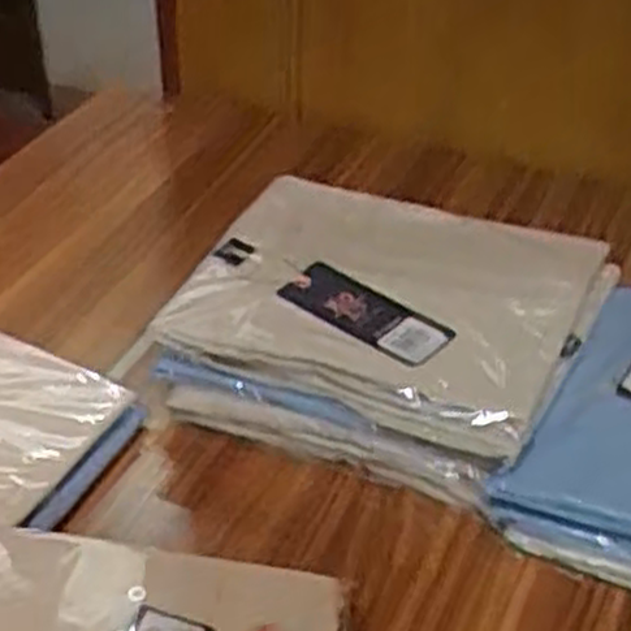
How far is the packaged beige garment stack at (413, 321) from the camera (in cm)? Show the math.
Opposite edges: (193, 270), (560, 384)
Real size ~ 27.8 cm
Apparent size = sqrt((560 - 193)**2 + (384 - 270)**2) = 384 px
Focal length ~ 1010 px
Depth = focal length * real size / apparent size = 1010 * 27.8 / 384 = 73.1 cm
